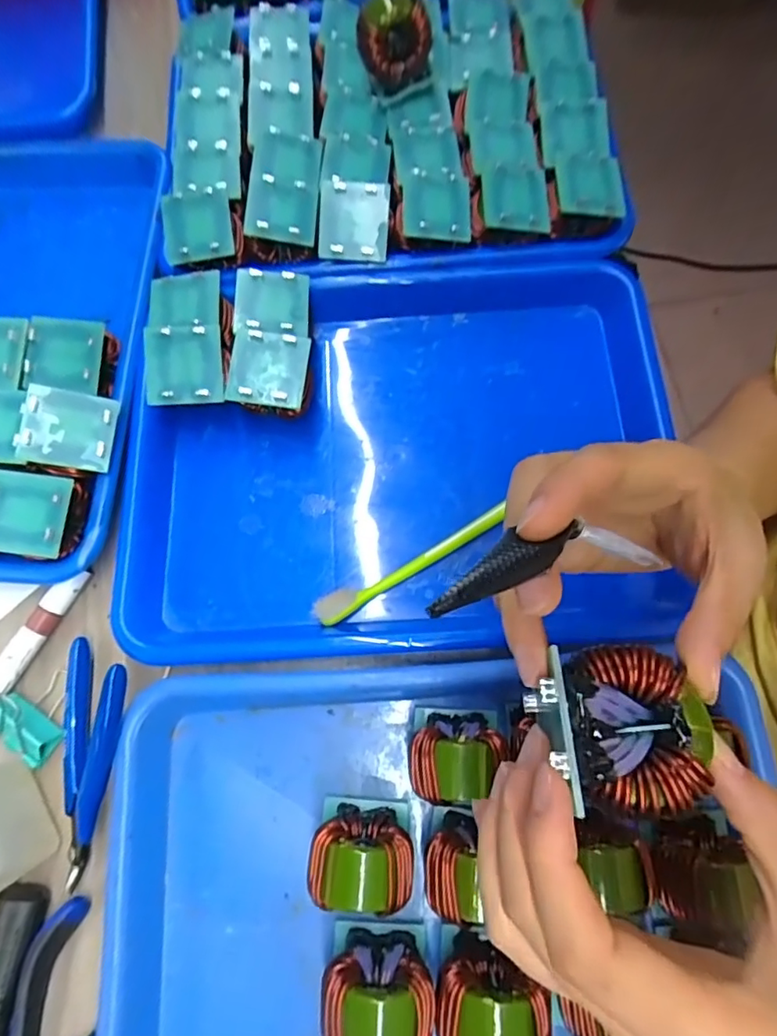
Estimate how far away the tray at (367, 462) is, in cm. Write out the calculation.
Edge pixels: (126, 462), (673, 432)
Actual size: about 34.7 cm
Size in the image = sqrt((673 - 126)^2 + (462 - 432)^2) = 548 px
Focal length: about 530 px
Distance = focal length * actual size / size in the image = 530 * 34.7 / 548 = 33.6 cm
